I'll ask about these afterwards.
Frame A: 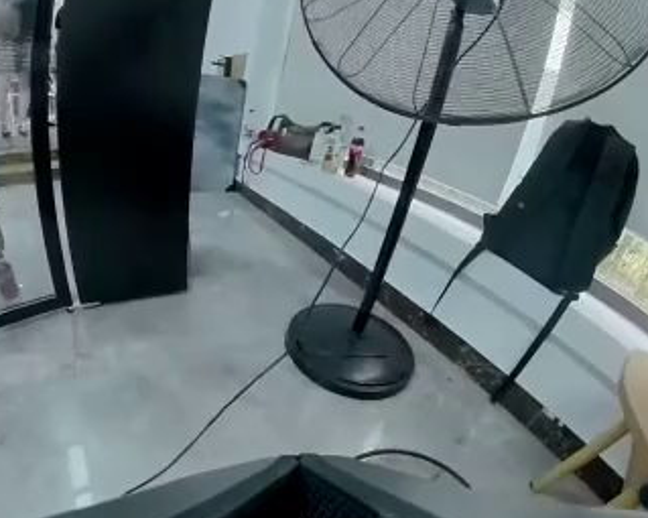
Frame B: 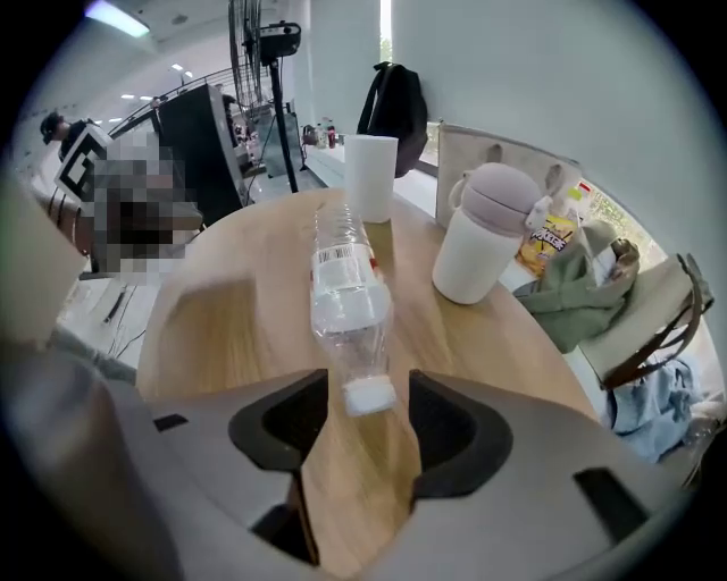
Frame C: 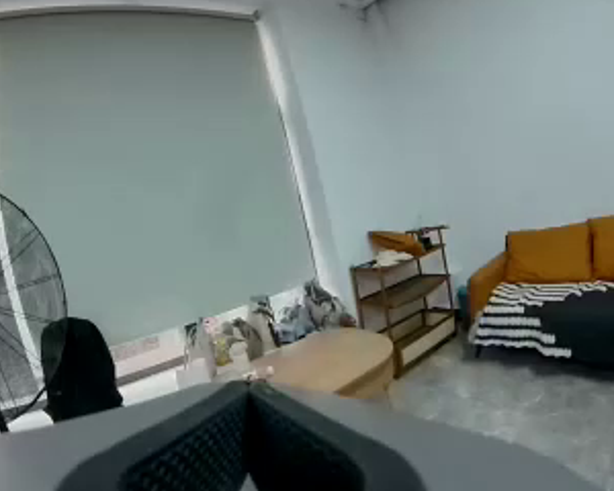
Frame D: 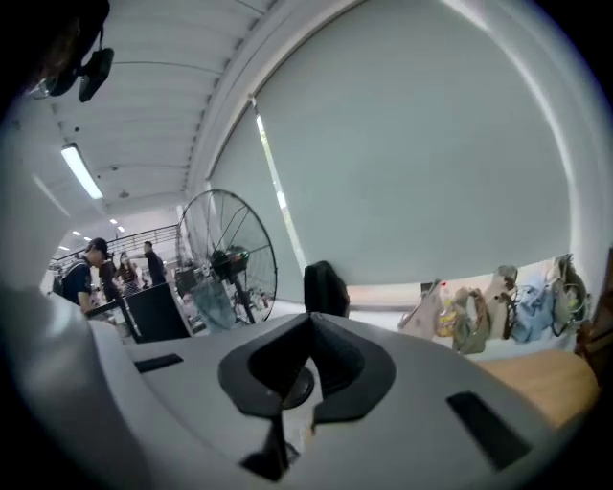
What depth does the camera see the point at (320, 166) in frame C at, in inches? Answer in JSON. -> {"answer_in": 74.4}
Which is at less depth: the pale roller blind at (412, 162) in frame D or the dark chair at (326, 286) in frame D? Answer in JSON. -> {"answer": "pale roller blind"}
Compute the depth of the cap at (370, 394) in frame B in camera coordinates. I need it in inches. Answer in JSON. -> {"answer_in": 3.3}
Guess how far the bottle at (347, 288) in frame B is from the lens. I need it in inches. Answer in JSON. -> {"answer_in": 4.3}
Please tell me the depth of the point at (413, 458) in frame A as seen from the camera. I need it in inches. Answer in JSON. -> {"answer_in": 24.0}
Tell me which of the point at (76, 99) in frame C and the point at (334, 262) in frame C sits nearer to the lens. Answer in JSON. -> {"answer": "point at (76, 99) in frame C"}
